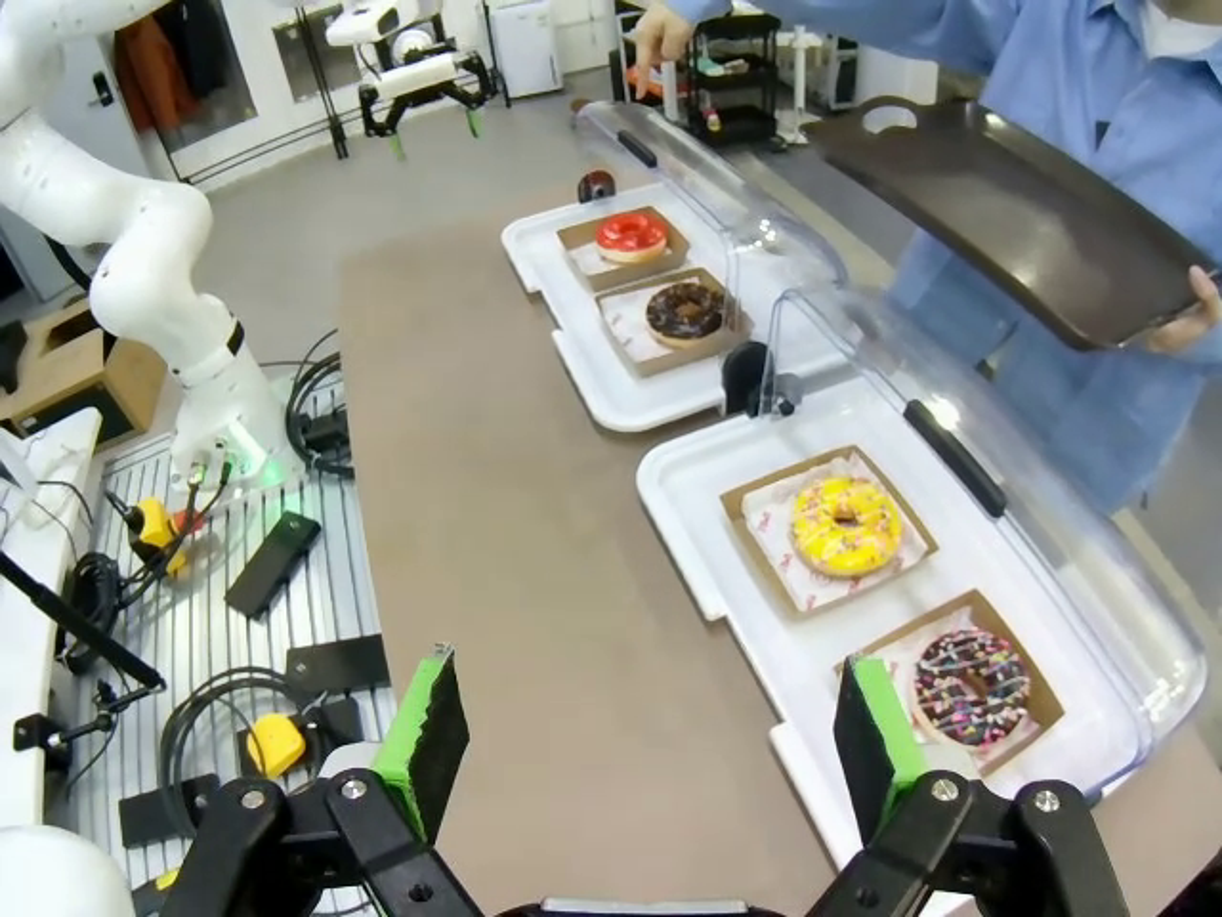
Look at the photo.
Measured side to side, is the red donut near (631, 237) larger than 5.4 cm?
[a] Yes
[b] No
[a] Yes
